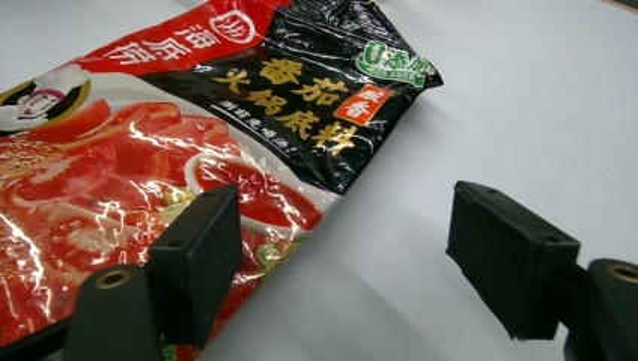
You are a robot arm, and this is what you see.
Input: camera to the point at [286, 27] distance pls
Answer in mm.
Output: about 187 millimeters
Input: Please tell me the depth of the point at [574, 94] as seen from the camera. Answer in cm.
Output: about 21.8 centimeters
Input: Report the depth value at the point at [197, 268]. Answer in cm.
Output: about 6.3 centimeters
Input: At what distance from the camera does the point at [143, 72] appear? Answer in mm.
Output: about 140 millimeters
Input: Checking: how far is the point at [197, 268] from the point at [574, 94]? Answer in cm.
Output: about 26.1 centimeters
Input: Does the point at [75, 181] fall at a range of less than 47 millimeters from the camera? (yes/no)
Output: no
